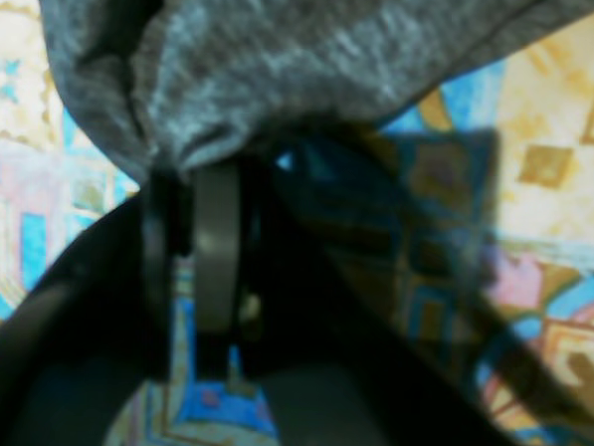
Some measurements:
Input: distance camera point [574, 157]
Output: The depth is 11.4 cm.
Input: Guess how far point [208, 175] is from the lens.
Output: 8.6 cm or so.
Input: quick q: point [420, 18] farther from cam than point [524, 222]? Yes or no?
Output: No
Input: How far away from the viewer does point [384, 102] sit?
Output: 10.1 cm from the camera.
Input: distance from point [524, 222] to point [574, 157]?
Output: It comes to 1.5 cm.
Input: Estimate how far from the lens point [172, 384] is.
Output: The camera is 13.0 cm from point [172, 384].
